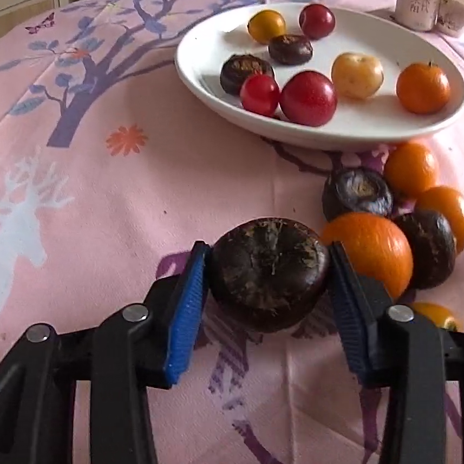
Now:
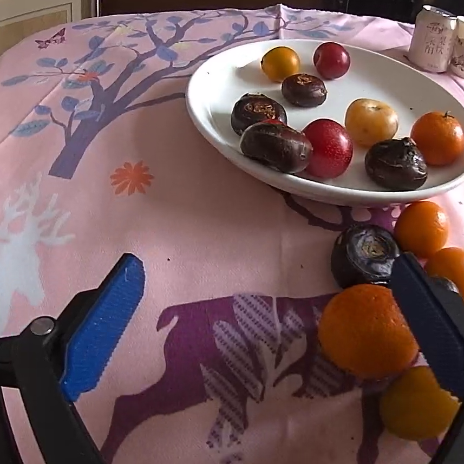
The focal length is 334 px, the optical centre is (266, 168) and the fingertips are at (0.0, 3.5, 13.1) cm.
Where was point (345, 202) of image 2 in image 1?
[333, 147]
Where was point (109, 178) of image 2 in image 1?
[105, 142]
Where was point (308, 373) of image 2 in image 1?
[306, 312]
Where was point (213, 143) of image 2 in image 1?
[203, 100]
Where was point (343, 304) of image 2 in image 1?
[336, 238]
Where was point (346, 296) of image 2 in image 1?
[339, 230]
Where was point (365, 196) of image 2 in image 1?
[352, 139]
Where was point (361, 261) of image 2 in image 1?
[351, 199]
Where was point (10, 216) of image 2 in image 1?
[11, 188]
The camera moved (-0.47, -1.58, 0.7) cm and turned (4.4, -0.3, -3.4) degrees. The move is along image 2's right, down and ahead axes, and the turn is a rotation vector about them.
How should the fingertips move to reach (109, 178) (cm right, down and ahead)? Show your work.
In image 1: (105, 142)
Lens distortion: too large to triangulate
Depth ≈ 22.1 cm
Right of the camera ≈ -11.3 cm
Down from the camera ≈ 0.7 cm
From the fingertips = (right, down, depth) - fingertips = (-11.3, 0.7, 22.1) - (0.0, 3.5, 13.1) = (-11.3, -2.8, 9.0) cm
If I closed now, would that point be between the fingertips? no
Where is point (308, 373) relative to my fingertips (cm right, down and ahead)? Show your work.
In image 1: (306, 312)
Lens distortion: too large to triangulate
Depth ≈ 13.7 cm
Right of the camera ≈ 2.0 cm
Down from the camera ≈ 9.8 cm
From the fingertips = (right, down, depth) - fingertips = (2.0, 9.8, 13.7) - (0.0, 3.5, 13.1) = (2.0, 6.3, 0.6) cm
If I closed now, would that point be between the fingertips? no
